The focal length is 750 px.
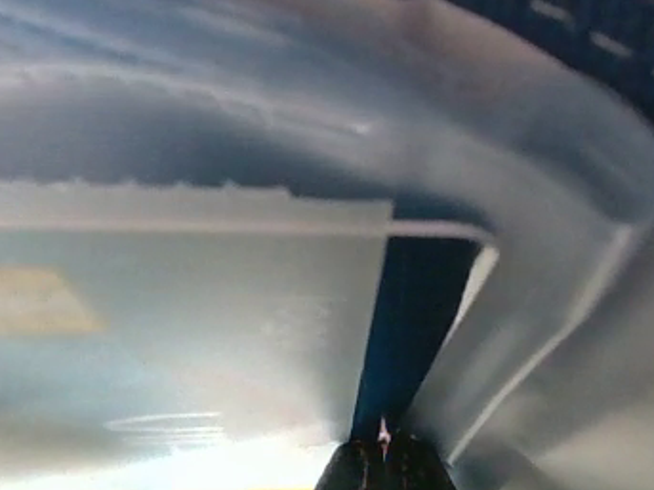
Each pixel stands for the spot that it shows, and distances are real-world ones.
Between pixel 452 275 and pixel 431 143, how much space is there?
0.015 meters

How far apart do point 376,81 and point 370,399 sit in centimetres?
4.9

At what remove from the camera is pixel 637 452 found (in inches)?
2.53

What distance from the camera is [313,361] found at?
73mm

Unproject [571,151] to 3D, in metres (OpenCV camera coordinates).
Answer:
(0.013, -0.005, 0.040)

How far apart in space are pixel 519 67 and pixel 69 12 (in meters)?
0.024

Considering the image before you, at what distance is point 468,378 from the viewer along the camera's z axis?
0.227 ft

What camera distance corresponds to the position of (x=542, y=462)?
0.077m

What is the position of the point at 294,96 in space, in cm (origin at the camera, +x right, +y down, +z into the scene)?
(-0.2, -0.8, 4.0)

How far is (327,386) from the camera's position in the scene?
0.079 metres

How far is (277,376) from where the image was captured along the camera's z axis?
7.8cm

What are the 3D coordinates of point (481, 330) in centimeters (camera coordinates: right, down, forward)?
(1.3, 0.7, 6.0)

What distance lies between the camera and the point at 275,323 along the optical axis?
65 millimetres

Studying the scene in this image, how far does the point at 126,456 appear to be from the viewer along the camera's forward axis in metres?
0.108

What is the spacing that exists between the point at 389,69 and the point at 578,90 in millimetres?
10

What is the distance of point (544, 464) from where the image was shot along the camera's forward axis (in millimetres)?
77
